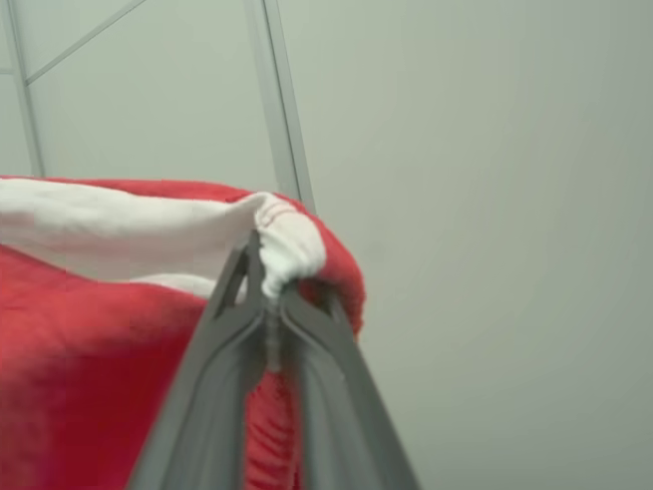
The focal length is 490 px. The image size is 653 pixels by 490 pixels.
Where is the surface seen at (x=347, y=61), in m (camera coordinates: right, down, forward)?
(0.031, -0.266, 0.709)

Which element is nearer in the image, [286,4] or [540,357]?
[540,357]

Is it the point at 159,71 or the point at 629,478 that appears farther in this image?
the point at 159,71

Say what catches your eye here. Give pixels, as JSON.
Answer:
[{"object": "garment", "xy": [18, 367]}]

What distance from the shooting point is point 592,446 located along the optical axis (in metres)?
0.637

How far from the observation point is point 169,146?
0.950 m

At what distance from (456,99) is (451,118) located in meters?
0.024

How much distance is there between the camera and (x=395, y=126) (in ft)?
2.268

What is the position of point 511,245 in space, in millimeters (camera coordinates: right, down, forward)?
(224, 0, 639)

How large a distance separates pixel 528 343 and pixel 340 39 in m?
0.478

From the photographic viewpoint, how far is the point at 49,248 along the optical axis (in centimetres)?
17.0

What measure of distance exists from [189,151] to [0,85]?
0.648 m

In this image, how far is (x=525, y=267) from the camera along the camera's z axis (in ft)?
2.082

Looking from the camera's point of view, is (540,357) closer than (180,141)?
Yes

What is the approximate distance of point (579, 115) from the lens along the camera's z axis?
0.565 meters

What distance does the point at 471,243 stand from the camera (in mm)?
665

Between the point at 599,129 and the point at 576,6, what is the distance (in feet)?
0.437

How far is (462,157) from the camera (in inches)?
25.56
